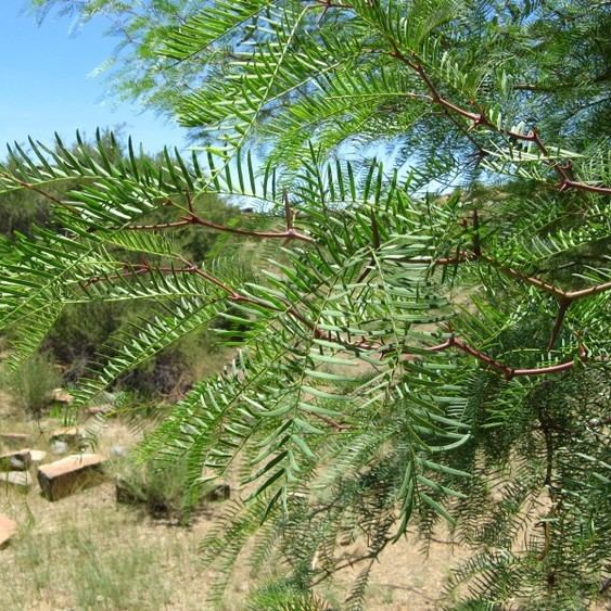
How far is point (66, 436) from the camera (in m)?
4.867
